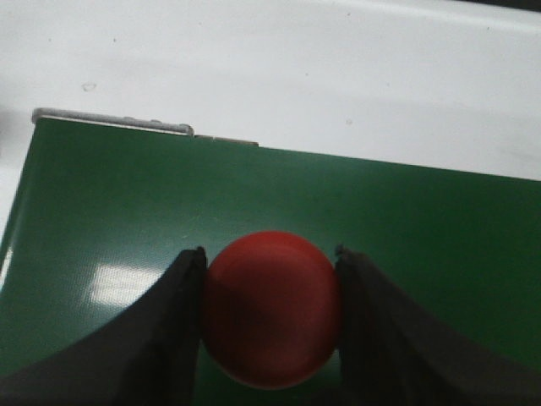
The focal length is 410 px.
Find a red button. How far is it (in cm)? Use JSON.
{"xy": [271, 308], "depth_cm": 11.1}
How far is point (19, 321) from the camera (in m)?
0.178
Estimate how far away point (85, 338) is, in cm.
7.5
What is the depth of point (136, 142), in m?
0.204
